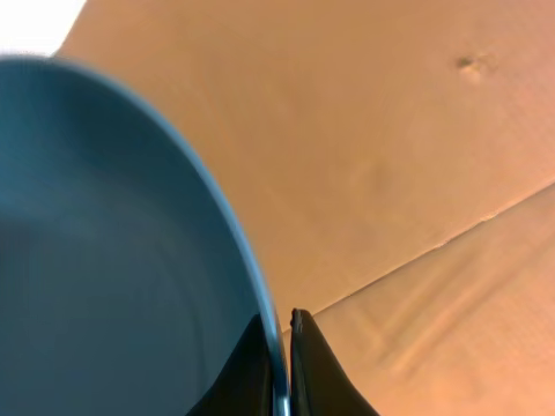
Question: I want the depth gap: how far behind the spot at pixel [371, 164] is the spot at pixel [234, 197]?
Answer: 0.053 meters

Question: Need depth of the spot at pixel [371, 191] from the camera.
Answer: 0.348 meters

Question: Give me the depth of the spot at pixel [490, 120].
Answer: 0.304 meters

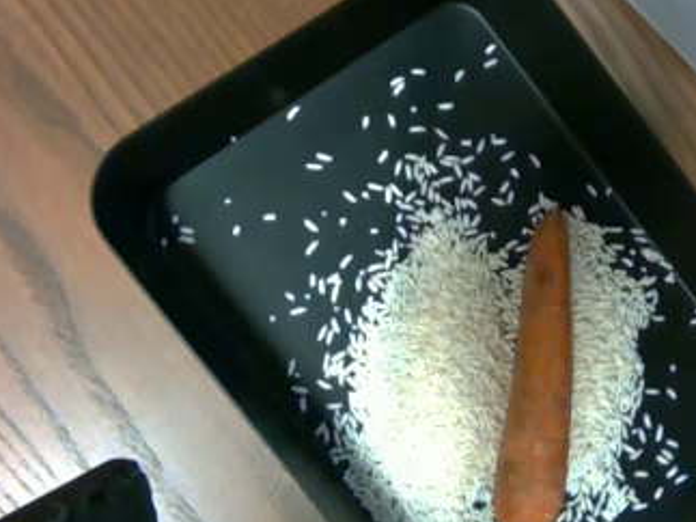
Question: Need depth of the spot at pixel [287, 210] from the camera.
Answer: 0.289 meters

Question: Give me the depth of the black tray at pixel [132, 180].
Answer: 0.271 meters

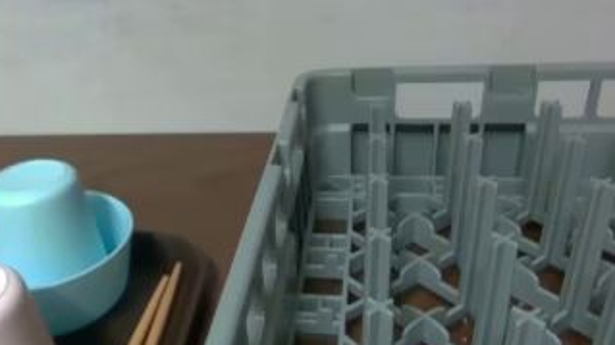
Question: Need depth of the spot at pixel [400, 128] from the camera.
Answer: 0.471 meters

Question: Give me the depth of the spot at pixel [18, 174].
Answer: 0.351 meters

